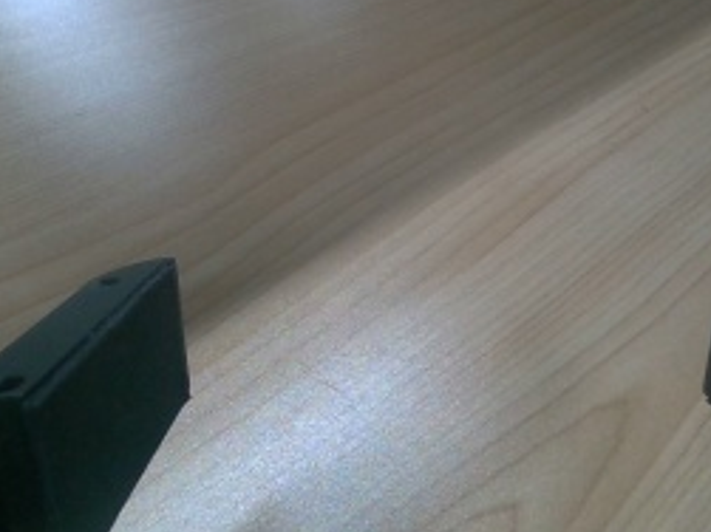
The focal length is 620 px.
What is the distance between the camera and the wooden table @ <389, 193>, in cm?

18.8 centimetres

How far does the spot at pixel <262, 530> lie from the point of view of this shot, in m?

0.131 metres

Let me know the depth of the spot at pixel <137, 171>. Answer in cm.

19.3 centimetres

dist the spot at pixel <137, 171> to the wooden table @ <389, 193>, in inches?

3.1 inches

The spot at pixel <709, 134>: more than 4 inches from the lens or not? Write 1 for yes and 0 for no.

1

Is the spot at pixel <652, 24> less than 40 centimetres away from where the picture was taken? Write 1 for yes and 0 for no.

1

